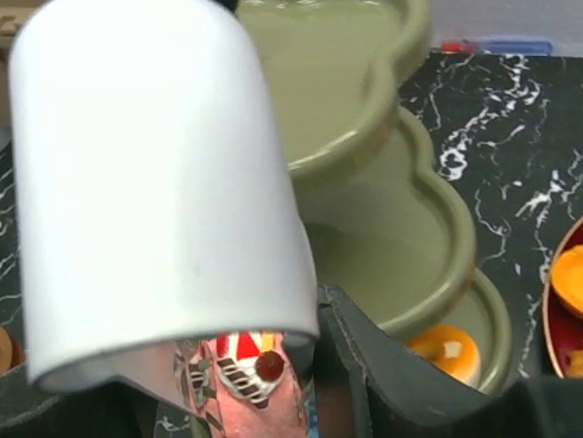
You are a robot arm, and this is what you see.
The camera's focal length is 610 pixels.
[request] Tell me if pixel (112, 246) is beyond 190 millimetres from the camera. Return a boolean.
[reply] false
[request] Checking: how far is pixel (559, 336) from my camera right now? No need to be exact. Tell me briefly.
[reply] Somewhere near 430 millimetres.
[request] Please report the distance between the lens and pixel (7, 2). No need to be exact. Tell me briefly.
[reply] Around 591 millimetres.
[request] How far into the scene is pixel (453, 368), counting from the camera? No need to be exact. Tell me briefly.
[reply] Somewhere near 396 millimetres.
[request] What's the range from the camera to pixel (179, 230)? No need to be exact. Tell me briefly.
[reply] About 84 millimetres from the camera.
